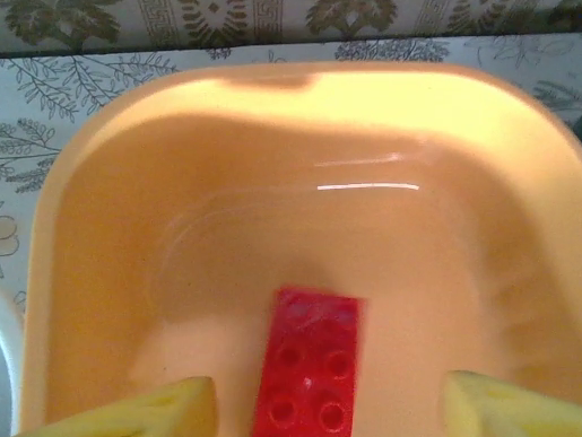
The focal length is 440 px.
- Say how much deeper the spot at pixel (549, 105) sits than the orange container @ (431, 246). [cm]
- 3.7 cm.
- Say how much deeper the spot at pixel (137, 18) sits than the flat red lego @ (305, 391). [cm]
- 7.2 cm.
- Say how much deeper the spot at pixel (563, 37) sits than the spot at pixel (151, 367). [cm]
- 8.1 cm.
